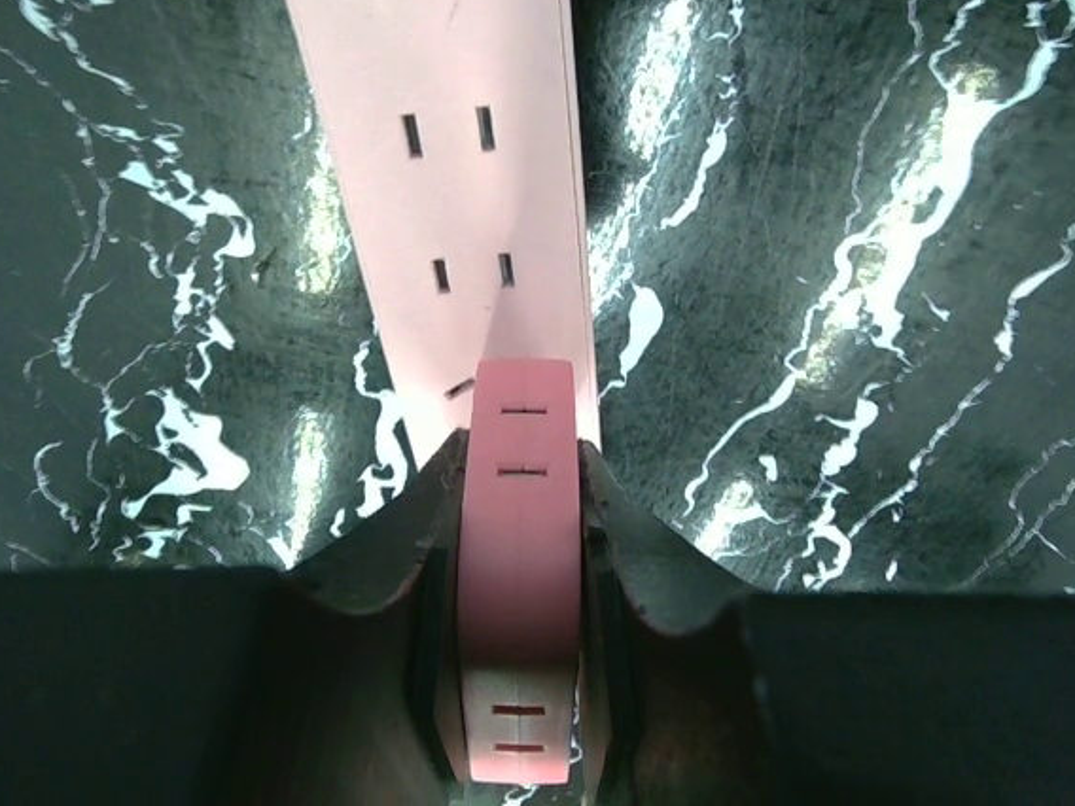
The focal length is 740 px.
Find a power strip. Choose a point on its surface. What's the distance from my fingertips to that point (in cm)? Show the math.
Where the fingertips would meet: at (527, 454), depth ≈ 14.9 cm
Power strip: at (430, 10), depth ≈ 11.3 cm
Ahead = object depth - fingertip depth = 11.3 - 14.9 = -3.6 cm
Right of the fingertips ≈ -1.4 cm
Down from the fingertips ≈ -7.3 cm
Straight-line distance = √(ahead² + right² + down²) = √((-3.6)² + (-1.4)² + (-7.3)²) = 8.3 cm
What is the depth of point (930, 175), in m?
0.16
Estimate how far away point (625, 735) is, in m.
0.06
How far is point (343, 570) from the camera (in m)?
0.08
